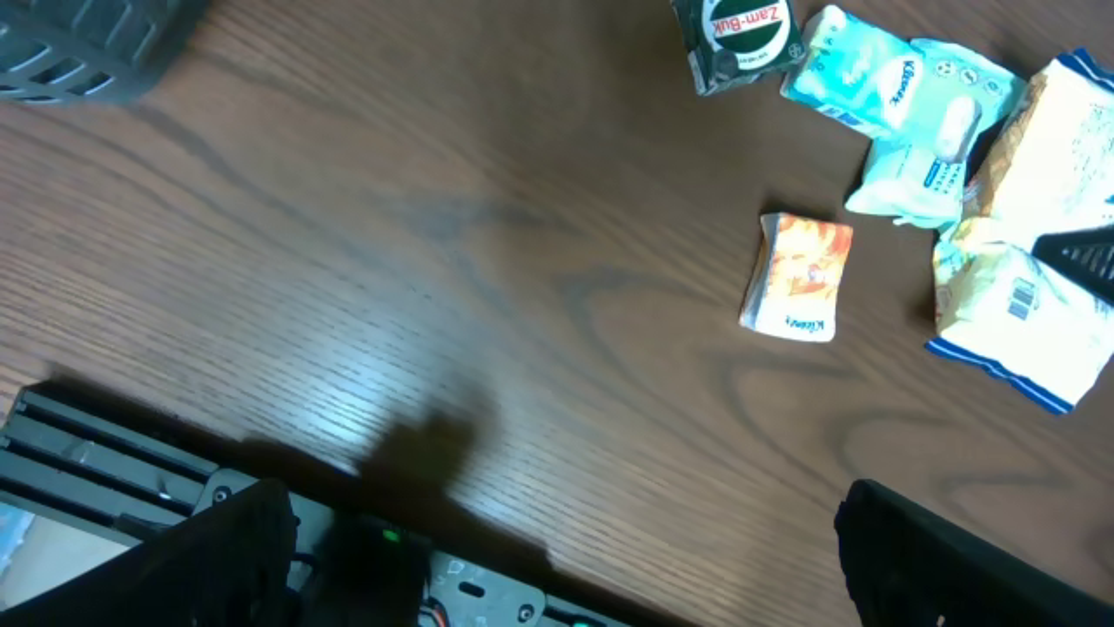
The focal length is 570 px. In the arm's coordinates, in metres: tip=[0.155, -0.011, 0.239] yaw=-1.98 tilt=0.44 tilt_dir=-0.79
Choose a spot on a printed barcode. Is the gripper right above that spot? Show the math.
Printed barcode: at (1022, 296)
Going straight down, the gripper lands at: (487, 348)
Gap right in the image ~ 0.333 m
Gap up in the image ~ 0.036 m
Image right, in the arm's axes = (cos(yaw), sin(yaw)) = (cos(-1.98), sin(-1.98)) = (-0.398, -0.917)
Image up, in the arm's axes = (-sin(yaw), cos(yaw)) = (0.917, -0.398)
Move = gap right * image right + gap up * image up = 0.333 * (-0.398, -0.917) + 0.036 * (0.917, -0.398) = (-0.100, -0.320) m
Goal = tip + move = (0.155, -0.011) + (-0.100, -0.320) = (0.055, -0.331) m
Length of the move = sqrt((-0.100)**2 + (-0.320)**2) = 0.335 m
Lined up (within 0.02 m)? 0.335 >= 0.02, so no
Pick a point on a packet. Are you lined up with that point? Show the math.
Packet: at (806, 244)
Going straight down, the gripper lands at: (487, 348)
Gap right in the image ~ 0.185 m
Gap up in the image ~ 0.065 m
Image right, in the arm's axes = (cos(yaw), sin(yaw)) = (cos(-1.98), sin(-1.98)) = (-0.398, -0.917)
Image up, in the arm's axes = (-sin(yaw), cos(yaw)) = (0.917, -0.398)
Move = gap right * image right + gap up * image up = 0.185 * (-0.398, -0.917) + 0.065 * (0.917, -0.398) = (-0.014, -0.196) m
Goal = tip + move = (0.155, -0.011) + (-0.014, -0.196) = (0.141, -0.207) m
Length of the move = sqrt((-0.014)**2 + (-0.196)**2) = 0.196 m
Lined up (within 0.02 m)? 0.196 >= 0.02, so no
